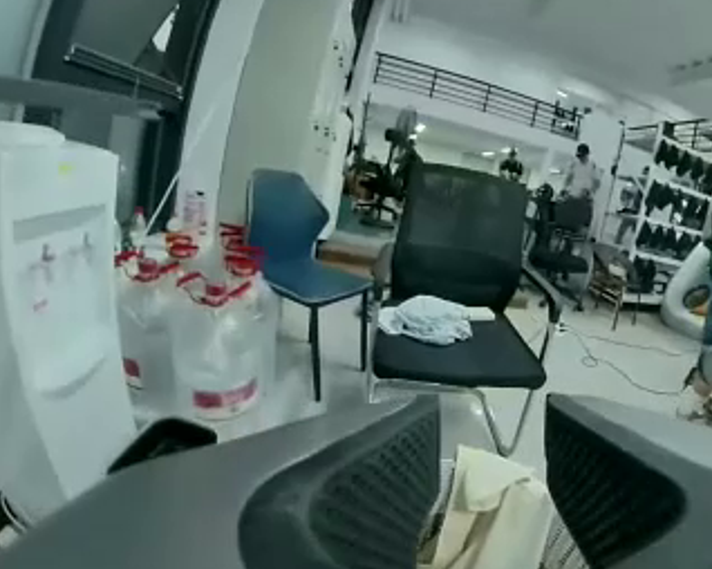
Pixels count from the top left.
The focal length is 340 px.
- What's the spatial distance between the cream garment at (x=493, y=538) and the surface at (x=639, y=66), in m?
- ~4.554 m.
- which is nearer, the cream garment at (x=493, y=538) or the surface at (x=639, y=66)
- The cream garment at (x=493, y=538).
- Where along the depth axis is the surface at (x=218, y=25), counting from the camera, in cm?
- ~159.6 cm.
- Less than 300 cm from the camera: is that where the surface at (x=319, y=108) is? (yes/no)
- Yes.
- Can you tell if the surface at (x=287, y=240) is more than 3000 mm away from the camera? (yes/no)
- No.
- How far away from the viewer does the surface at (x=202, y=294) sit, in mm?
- ~1004 mm.
